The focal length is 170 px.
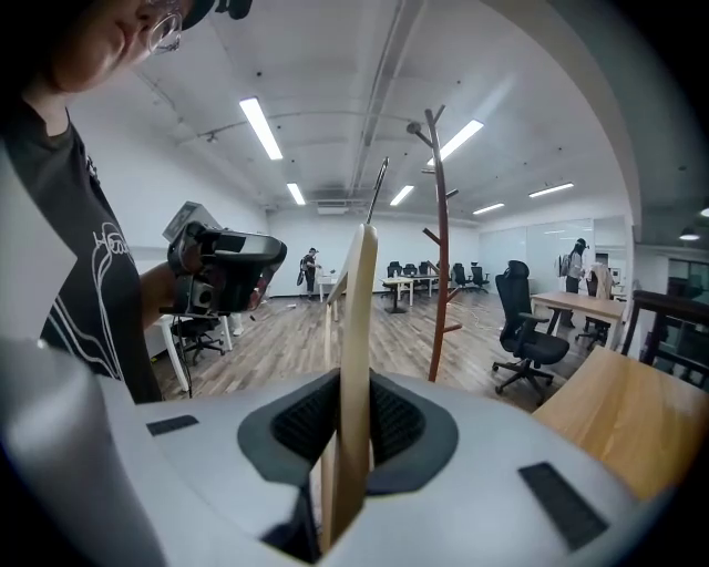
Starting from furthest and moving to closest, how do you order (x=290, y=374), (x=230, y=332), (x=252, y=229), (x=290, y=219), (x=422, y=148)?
(x=290, y=219) → (x=252, y=229) → (x=422, y=148) → (x=230, y=332) → (x=290, y=374)

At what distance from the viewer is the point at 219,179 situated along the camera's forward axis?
8.082 feet

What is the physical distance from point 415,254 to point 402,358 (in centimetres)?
456.6

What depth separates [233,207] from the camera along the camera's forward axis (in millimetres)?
3053

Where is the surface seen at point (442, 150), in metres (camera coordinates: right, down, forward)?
(1.294, -1.984, 1.919)

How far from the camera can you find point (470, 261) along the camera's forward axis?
19.200ft

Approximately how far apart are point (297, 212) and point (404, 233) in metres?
3.69

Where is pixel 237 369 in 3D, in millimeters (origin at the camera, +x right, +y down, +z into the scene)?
(-1291, 940, 1502)

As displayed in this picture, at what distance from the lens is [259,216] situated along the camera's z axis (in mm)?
4418

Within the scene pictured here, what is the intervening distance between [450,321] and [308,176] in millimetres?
4511

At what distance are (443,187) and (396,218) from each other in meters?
5.39

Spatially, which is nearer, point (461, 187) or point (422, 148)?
point (422, 148)

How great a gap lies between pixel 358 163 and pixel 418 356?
3.85 metres

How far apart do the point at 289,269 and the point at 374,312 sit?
10.549 ft

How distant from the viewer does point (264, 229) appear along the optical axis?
4.72 meters

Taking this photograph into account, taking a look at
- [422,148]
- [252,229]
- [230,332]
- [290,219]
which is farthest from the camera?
[290,219]

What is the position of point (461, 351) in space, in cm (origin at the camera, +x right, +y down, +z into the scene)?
(130.8, 83.5, 177.9)

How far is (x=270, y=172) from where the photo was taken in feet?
10.26

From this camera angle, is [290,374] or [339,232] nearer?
[290,374]

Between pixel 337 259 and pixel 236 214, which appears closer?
pixel 236 214

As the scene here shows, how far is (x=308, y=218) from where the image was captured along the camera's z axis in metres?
5.17

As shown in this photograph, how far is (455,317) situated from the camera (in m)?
3.04

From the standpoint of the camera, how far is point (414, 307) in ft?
12.85
